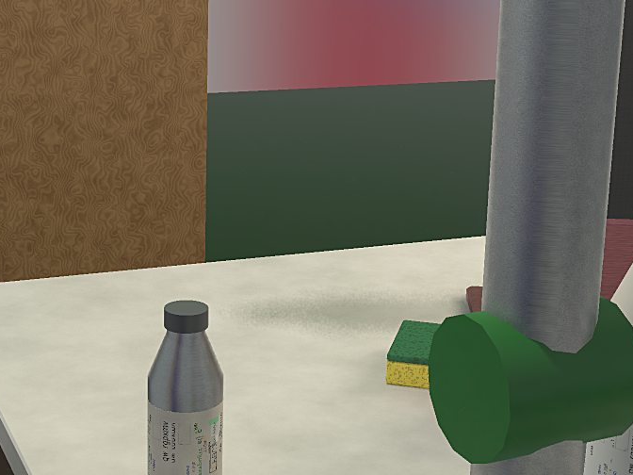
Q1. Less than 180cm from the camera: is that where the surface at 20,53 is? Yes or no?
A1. no

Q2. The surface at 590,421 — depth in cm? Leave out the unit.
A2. 79.0

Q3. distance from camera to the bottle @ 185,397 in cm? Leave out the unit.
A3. 97.9

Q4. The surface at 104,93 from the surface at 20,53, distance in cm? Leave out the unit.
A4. 16.1

